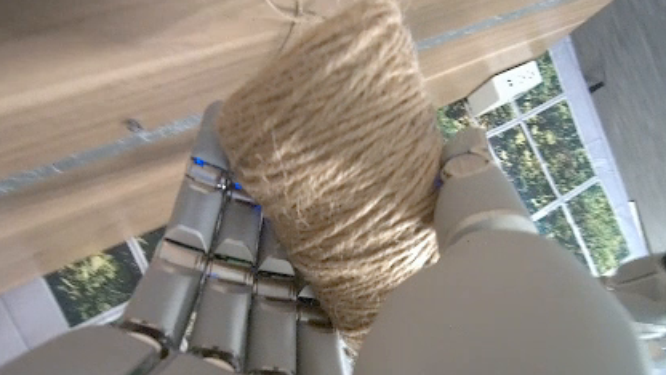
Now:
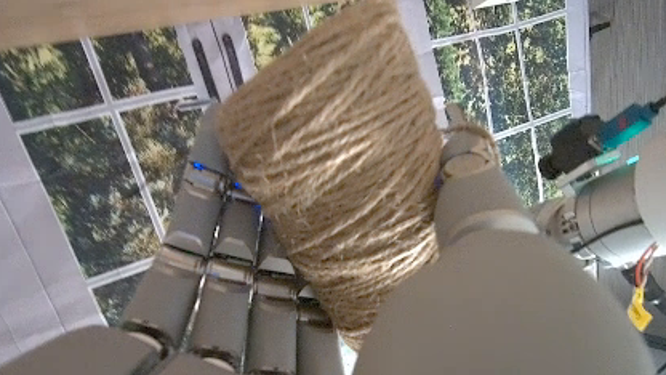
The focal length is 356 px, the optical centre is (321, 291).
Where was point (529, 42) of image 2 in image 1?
[536, 129]
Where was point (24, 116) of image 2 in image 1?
[80, 320]
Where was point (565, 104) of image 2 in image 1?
[591, 174]
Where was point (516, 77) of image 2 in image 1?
[533, 162]
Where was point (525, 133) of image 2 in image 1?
[557, 211]
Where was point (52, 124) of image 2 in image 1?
[104, 321]
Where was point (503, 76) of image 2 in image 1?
[520, 164]
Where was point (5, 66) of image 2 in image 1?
[63, 281]
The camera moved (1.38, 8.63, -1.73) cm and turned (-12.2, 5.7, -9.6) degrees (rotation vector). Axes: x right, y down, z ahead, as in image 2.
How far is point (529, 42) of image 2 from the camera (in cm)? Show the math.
Match in image 1: (536, 129)
Lens distortion: small, but non-square pixels can throw off triangulation
Estimated depth: about 82.1 cm
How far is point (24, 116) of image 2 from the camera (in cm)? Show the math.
Match in image 1: (80, 320)
Lens distortion: small, but non-square pixels can throw off triangulation
Estimated depth: about 45.8 cm
